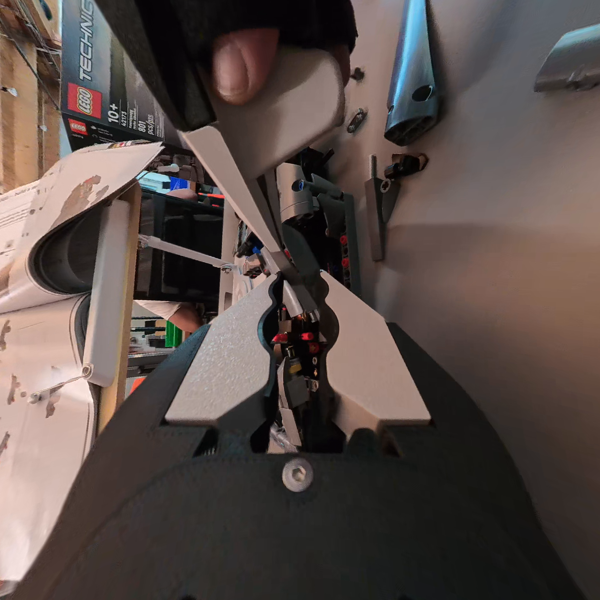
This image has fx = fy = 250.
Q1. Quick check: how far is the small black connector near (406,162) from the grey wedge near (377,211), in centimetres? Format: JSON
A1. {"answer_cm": 3}

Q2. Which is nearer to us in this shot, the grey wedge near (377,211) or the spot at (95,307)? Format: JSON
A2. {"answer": "grey wedge near (377,211)"}

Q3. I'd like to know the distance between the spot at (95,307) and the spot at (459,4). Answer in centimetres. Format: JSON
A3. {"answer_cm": 34}

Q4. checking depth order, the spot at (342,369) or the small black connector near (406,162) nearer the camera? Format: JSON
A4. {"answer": "spot at (342,369)"}

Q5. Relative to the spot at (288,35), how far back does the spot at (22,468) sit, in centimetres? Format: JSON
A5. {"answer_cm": 17}

